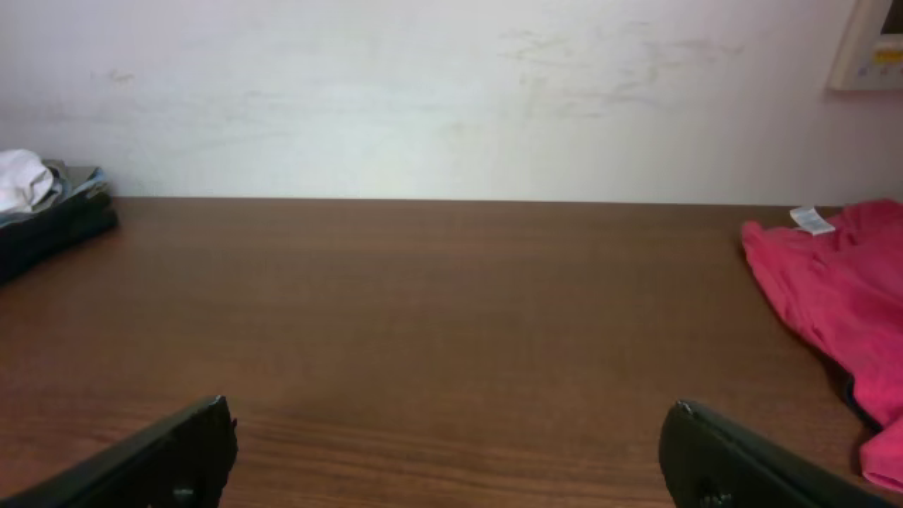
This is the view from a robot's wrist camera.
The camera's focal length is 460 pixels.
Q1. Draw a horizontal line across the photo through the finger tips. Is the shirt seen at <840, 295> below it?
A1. No.

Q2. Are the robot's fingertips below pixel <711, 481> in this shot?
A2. No.

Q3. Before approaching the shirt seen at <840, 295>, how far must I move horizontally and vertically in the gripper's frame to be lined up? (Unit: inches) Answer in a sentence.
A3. The alignment correction needed for the shirt seen at <840, 295> in the tool frame is 13.2 inches to the right and 4.9 inches down.

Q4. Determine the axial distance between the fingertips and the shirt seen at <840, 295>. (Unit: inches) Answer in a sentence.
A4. The approach depth from the fingertips to the shirt seen at <840, 295> is about 10.6 inches.

